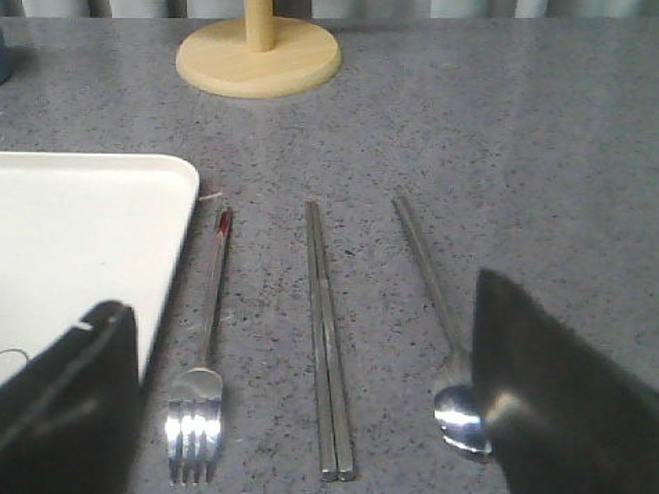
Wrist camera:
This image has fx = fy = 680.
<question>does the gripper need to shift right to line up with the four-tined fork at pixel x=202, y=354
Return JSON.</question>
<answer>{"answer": false}</answer>
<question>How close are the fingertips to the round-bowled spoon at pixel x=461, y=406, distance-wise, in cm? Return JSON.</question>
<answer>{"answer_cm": 22.8}</answer>
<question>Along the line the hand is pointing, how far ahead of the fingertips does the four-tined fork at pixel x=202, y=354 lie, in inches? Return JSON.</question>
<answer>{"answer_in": 7.3}</answer>
